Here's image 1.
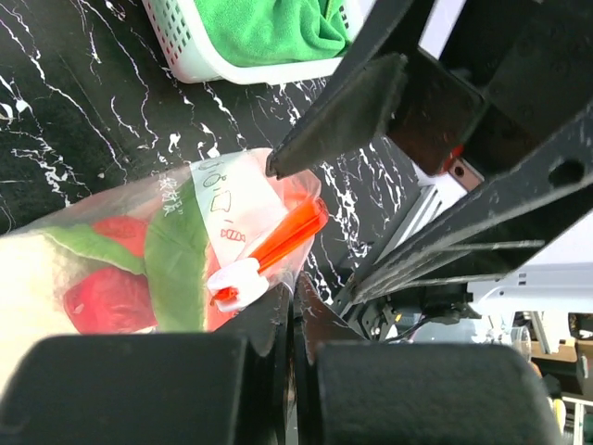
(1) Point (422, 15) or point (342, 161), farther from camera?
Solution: Point (342, 161).
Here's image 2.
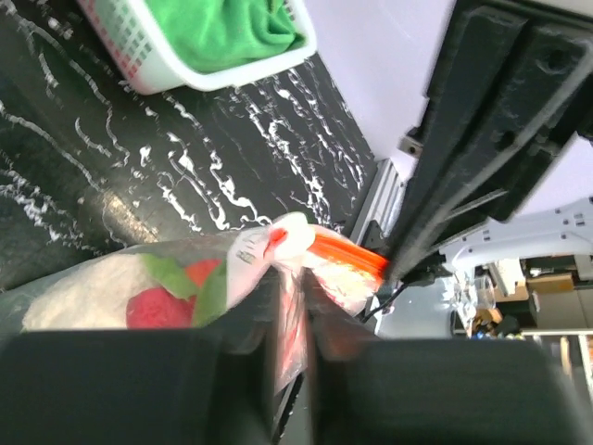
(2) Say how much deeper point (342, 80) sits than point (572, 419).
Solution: About 69.9 centimeters.
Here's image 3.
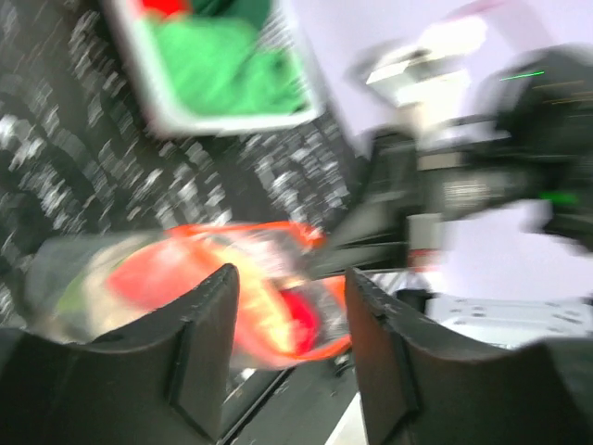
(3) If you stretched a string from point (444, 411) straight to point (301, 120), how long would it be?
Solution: About 51.1 centimeters.
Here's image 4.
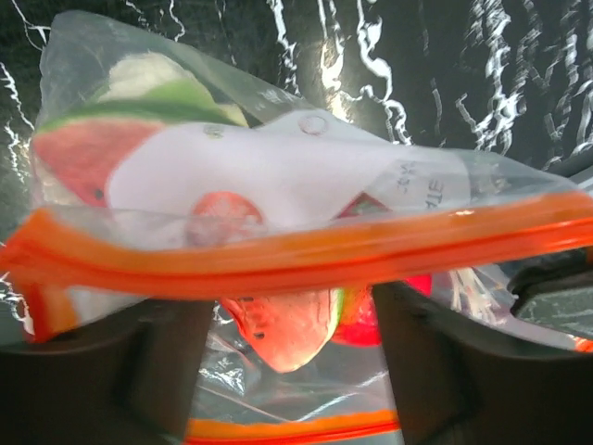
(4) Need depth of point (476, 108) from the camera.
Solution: About 36.2 centimeters.
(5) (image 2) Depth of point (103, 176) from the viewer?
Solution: About 32.4 centimeters.
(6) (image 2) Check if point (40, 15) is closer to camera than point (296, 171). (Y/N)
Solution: Y.
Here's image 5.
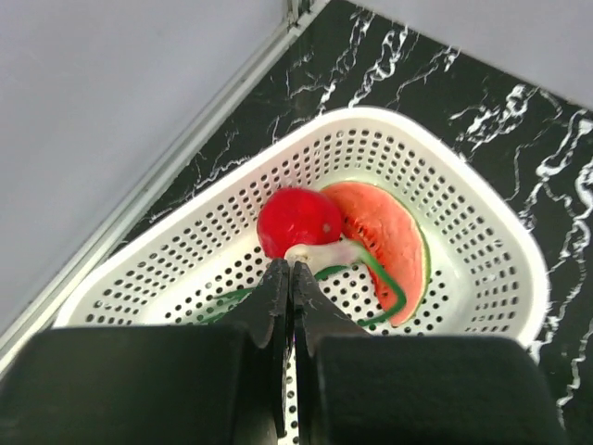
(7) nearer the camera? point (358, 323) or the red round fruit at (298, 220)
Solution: Point (358, 323).
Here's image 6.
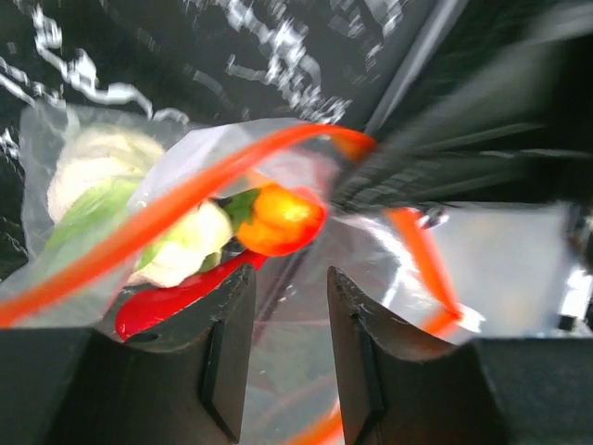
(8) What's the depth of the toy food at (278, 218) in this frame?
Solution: About 24.6 centimeters.
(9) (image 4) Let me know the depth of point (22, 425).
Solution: About 4.9 centimeters.
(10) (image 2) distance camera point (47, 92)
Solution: About 30.3 centimeters.
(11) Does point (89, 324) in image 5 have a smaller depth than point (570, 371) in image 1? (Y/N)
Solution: Y.
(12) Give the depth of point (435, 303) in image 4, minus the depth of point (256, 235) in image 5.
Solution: -26.5 centimeters.
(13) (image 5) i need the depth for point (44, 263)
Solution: About 38.9 centimeters.
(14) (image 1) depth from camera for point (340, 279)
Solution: About 53.0 centimeters.
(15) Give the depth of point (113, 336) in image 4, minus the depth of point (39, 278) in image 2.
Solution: -19.9 centimeters.
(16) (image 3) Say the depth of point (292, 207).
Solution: About 62.3 centimeters.
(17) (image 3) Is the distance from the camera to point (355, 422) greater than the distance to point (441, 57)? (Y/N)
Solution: Y.
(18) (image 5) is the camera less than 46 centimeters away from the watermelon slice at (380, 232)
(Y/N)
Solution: Y.
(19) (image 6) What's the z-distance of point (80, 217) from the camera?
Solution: About 18.4 centimeters.
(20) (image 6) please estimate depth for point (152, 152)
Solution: About 23.8 centimeters.
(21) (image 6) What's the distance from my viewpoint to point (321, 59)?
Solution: About 37.4 centimeters.
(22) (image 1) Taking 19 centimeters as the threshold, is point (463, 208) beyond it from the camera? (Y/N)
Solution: N.
